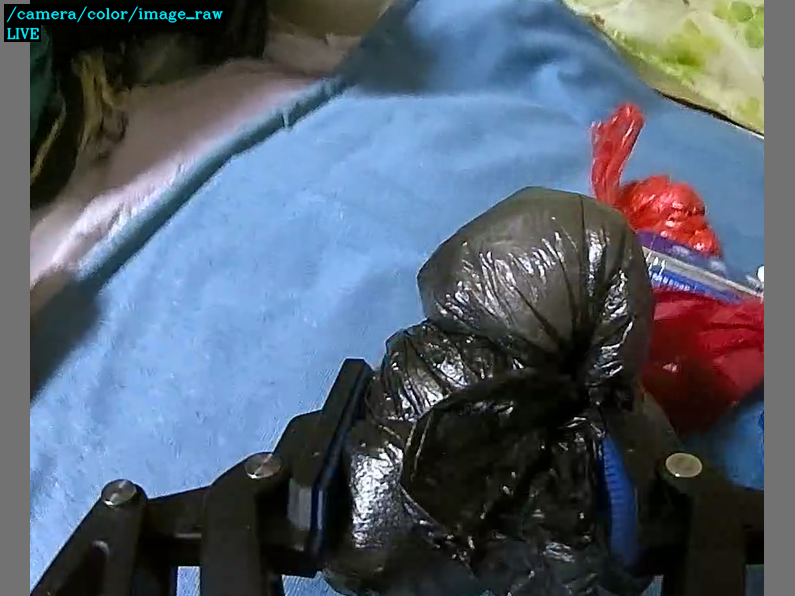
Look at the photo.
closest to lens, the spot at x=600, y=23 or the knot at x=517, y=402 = The knot at x=517, y=402
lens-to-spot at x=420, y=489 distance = 3.1 inches
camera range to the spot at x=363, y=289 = 9.8 inches
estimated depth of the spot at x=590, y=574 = 2.9 inches
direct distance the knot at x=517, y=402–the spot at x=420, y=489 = 0.9 inches
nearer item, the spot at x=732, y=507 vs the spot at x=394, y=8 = The spot at x=732, y=507
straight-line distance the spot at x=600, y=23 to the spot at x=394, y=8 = 11.8 inches
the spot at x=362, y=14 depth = 20.5 inches
